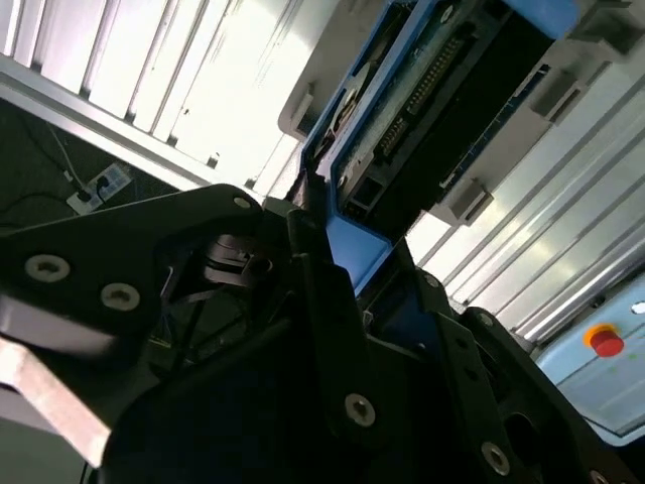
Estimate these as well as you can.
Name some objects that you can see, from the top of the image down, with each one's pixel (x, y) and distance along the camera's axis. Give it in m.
white power strip: [117, 177]; 1.234 m
red emergency stop button: [605, 340]; 0.426 m

